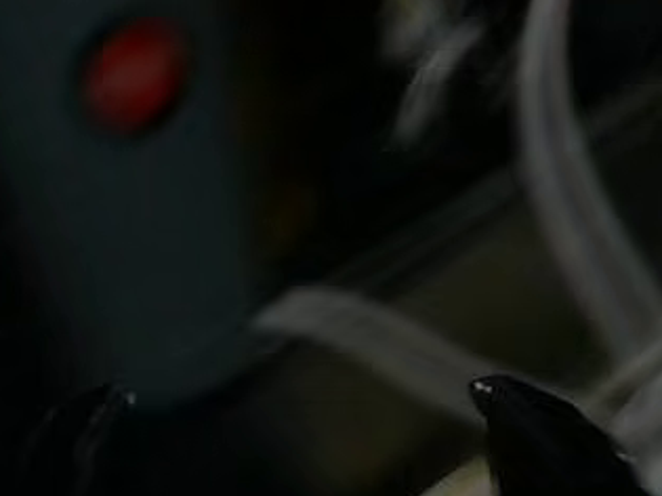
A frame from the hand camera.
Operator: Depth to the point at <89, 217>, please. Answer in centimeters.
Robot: I'd say 32.6 cm.
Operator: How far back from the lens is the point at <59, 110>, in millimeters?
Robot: About 300 mm from the camera.
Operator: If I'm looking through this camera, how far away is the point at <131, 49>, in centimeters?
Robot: It's roughly 30.0 cm from the lens.
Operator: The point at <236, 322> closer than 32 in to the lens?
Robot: Yes
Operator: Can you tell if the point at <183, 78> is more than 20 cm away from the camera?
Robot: Yes
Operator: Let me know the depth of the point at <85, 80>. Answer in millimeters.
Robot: Close to 297 mm.
